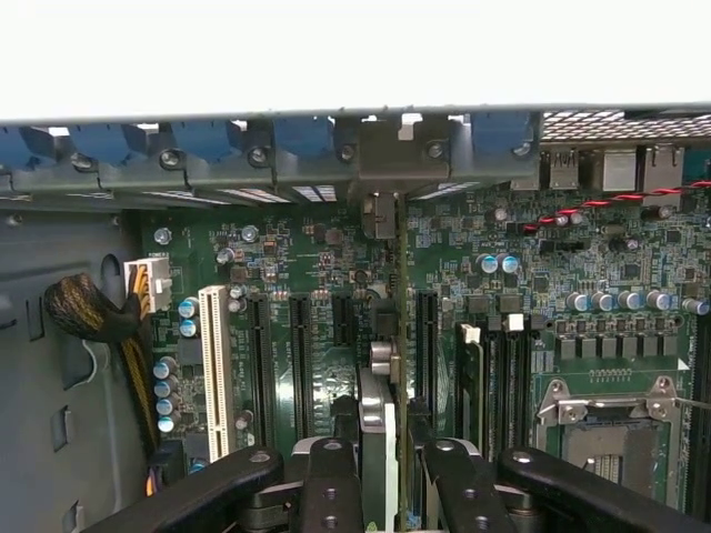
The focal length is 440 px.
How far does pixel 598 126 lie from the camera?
15.0 centimetres

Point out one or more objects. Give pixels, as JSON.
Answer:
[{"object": "gpu", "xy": [378, 416]}]

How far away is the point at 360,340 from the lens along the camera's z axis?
21.7 centimetres

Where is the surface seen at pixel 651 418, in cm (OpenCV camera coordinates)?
(15.4, 7.6, 22.5)

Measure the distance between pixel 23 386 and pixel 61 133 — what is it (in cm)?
9.3

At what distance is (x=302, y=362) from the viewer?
21.6 cm

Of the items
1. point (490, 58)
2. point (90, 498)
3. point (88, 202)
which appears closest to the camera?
point (490, 58)

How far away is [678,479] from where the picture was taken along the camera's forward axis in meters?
0.229

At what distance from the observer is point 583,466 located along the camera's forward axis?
0.741 feet

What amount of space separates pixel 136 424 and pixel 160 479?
0.097 ft

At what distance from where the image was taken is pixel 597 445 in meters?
0.225

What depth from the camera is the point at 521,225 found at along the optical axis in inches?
8.21

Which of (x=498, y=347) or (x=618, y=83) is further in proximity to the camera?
(x=498, y=347)

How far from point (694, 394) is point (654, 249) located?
0.264 ft

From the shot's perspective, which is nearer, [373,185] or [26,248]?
[373,185]

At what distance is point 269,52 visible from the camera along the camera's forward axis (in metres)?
0.059

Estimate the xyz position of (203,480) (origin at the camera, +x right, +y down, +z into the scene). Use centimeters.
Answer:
(-3.2, 4.4, 9.2)

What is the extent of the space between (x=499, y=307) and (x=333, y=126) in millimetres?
147
